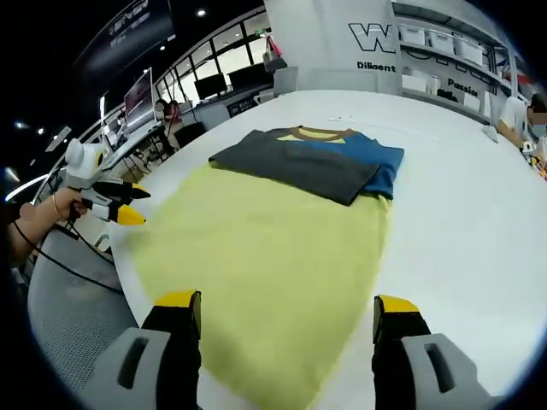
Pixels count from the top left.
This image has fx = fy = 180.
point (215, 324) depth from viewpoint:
13.1 cm
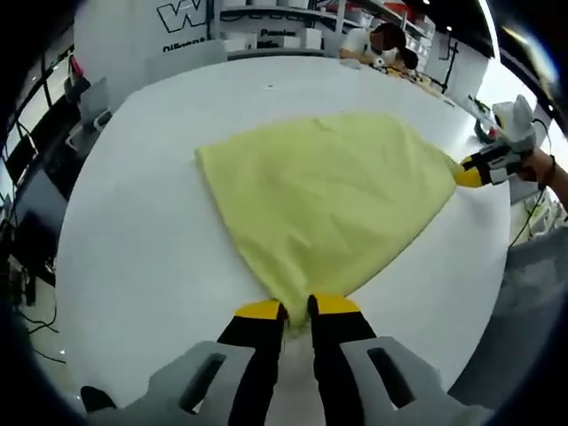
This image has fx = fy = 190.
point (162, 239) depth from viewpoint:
14.4 cm
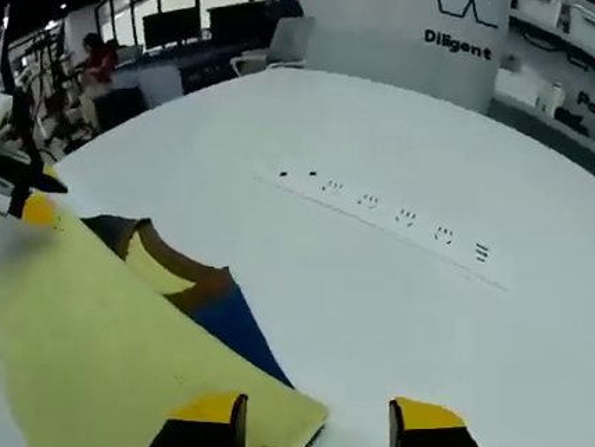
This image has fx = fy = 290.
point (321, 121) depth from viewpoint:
47.5 cm
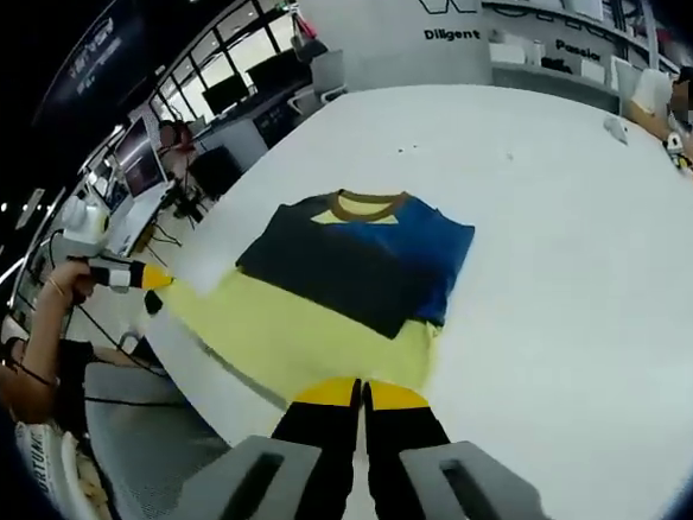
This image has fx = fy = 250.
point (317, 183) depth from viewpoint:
50.2 cm
